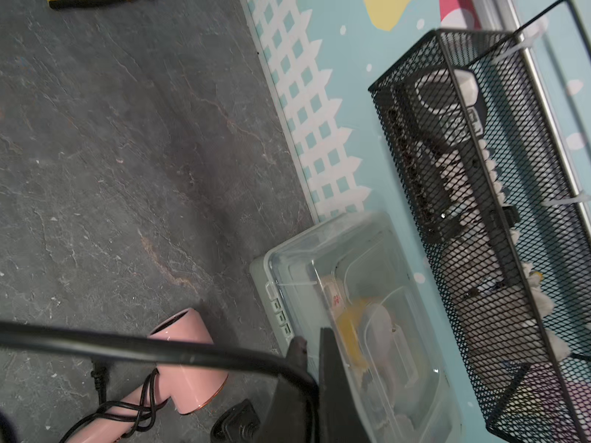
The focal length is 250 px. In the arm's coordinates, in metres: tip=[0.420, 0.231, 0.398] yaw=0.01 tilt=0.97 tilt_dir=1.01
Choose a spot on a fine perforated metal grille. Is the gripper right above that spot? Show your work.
Fine perforated metal grille: pixel (547, 400)
Where the gripper would land: (155, 310)
Error right in the image: about 0.256 m
Error up in the image: about -0.058 m
Image right, in the arm's axes = (cos(yaw), sin(yaw)) = (cos(0.01), sin(0.01)) = (1.000, 0.010)
Image up, in the arm's axes = (-sin(yaw), cos(yaw)) = (-0.010, 1.000)
Move = error right * image right + error up * image up = 0.256 * (1.000, 0.010) + (-0.058) * (-0.010, 1.000) = (0.257, -0.055) m
Target = tip + move = (0.420, 0.231) + (0.257, -0.055) = (0.677, 0.176) m
Distance to move = sqrt(0.257^2 + (-0.055)^2) = 0.263 m
Lined up (within 0.02 m)? 0.263 >= 0.02, so no
